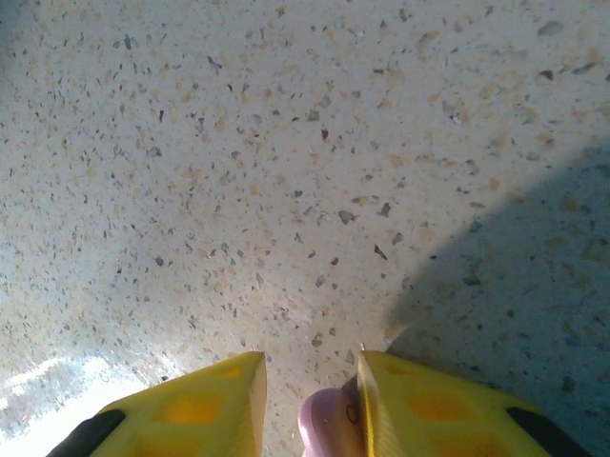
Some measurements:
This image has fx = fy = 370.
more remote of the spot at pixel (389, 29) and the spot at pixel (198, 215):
the spot at pixel (198, 215)
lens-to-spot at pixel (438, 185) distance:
3.2 inches
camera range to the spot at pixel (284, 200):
4.0 inches
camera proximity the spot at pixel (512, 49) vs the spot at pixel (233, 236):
the spot at pixel (512, 49)
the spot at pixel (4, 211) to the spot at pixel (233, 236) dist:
5.6 inches
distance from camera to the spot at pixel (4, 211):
7.0 inches
